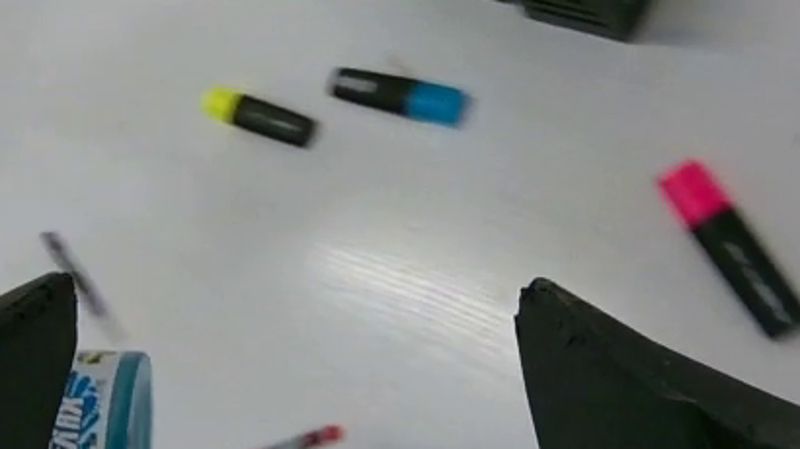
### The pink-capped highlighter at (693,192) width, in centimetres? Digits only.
2.5

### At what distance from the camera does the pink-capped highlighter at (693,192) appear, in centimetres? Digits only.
42.7

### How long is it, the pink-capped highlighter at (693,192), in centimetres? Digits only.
10.4

